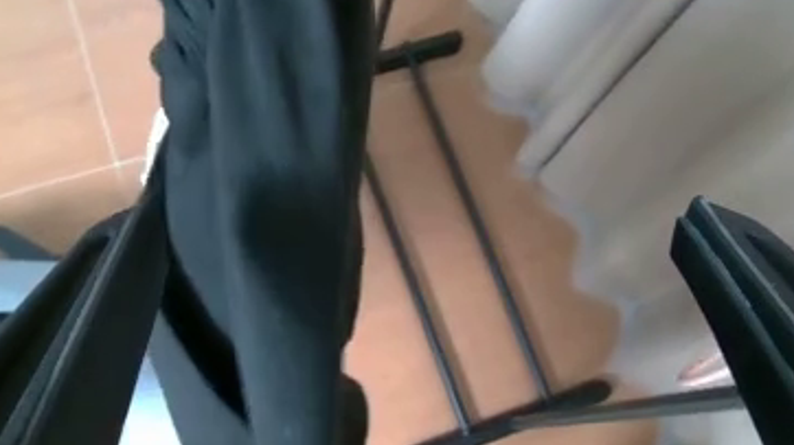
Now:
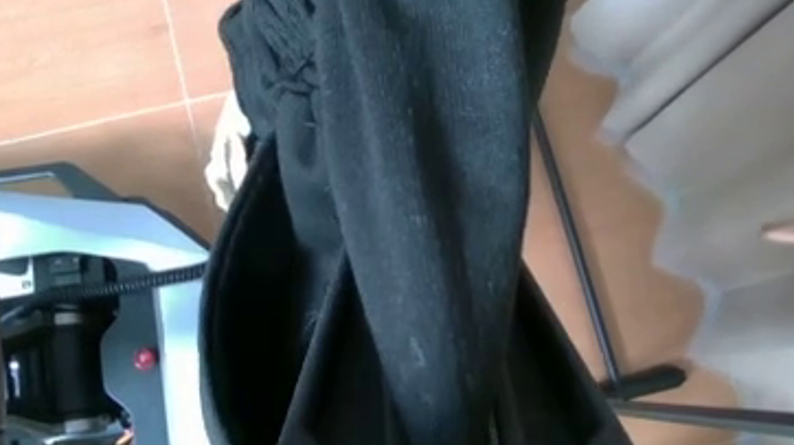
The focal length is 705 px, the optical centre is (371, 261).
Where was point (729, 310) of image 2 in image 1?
[642, 322]
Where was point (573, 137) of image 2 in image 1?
[489, 173]
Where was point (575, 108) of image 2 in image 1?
[490, 146]
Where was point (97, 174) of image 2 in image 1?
[31, 235]
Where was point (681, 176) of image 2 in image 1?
[587, 204]
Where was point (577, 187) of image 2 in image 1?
[495, 221]
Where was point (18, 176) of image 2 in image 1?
out of view
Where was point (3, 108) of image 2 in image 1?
out of view
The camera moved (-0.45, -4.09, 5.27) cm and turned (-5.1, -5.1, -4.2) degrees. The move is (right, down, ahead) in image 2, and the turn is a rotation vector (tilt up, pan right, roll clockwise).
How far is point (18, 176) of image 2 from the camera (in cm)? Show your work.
Match in image 1: out of view, so can't triangulate
Estimated depth ≈ 107.9 cm
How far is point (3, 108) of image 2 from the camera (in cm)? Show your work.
Match in image 1: out of view, so can't triangulate
Estimated depth ≈ 129.9 cm
